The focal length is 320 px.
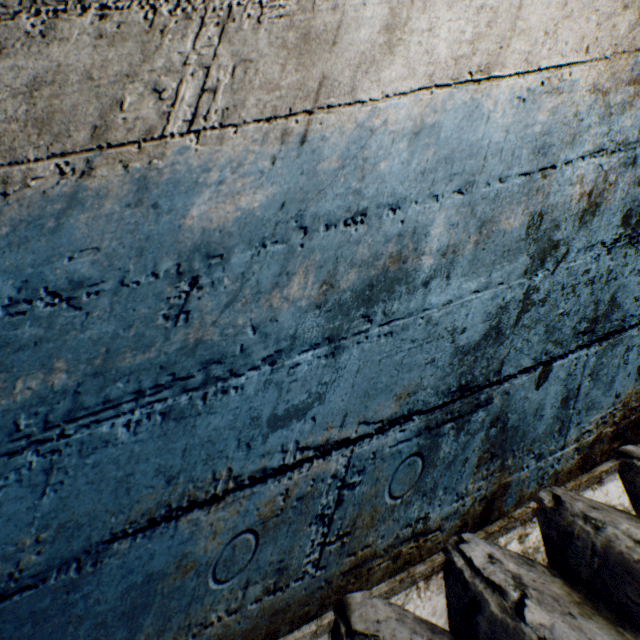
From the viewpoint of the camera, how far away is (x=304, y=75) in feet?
2.49

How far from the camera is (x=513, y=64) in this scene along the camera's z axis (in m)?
0.89

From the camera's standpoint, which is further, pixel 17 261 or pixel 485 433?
pixel 485 433

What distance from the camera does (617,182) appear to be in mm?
977

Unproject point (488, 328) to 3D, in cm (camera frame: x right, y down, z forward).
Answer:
(46, 2, 88)

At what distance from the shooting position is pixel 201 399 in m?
0.71

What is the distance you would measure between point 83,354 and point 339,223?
63cm

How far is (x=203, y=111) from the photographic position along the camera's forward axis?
0.71m

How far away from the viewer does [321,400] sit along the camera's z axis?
2.53ft

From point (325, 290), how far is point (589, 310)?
2.67ft

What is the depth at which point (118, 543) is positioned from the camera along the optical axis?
68 cm

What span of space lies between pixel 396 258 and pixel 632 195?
825 mm

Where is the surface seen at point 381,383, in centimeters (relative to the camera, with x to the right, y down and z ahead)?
(16, 16, 81)

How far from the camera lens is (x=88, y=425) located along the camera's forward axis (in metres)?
0.66

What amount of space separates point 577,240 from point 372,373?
74cm

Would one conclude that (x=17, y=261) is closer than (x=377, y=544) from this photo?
Yes

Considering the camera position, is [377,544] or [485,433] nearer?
[377,544]

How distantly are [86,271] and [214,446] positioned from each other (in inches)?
18.1

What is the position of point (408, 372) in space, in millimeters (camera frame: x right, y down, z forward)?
(228, 135, 823)

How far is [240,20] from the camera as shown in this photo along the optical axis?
2.38 ft

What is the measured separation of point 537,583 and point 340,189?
3.33ft
